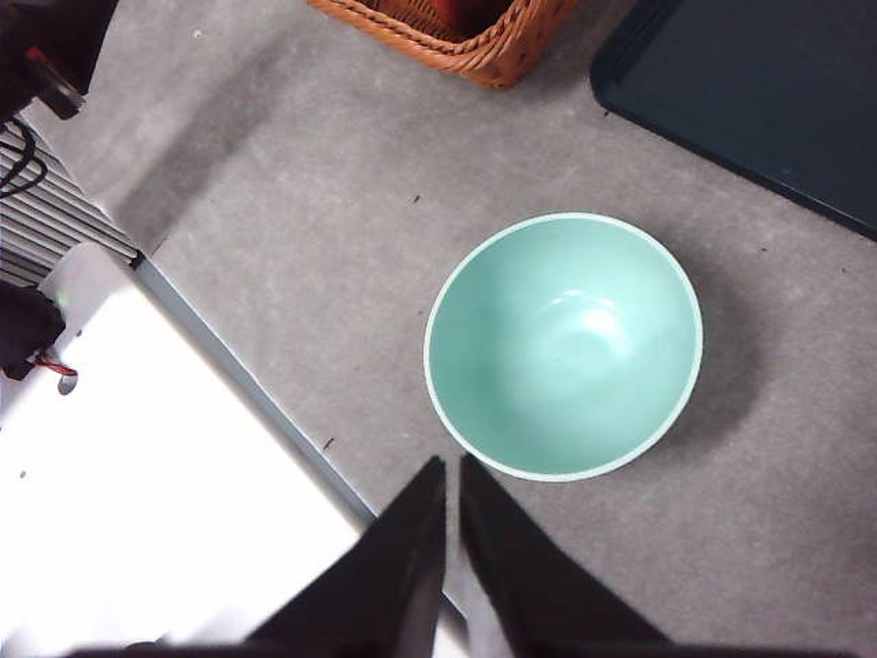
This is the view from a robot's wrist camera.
Prompt: Estimate the mint-green bowl @ [565, 343]'s real width, not how big it looks in the image.
a: 4.8in b: 2.5in
Response: a

Prompt: What's the depth of the mint-green bowl @ [565, 343] in this frame?
a: 20.8in b: 4.6in c: 7.6in d: 12.5in
Response: d

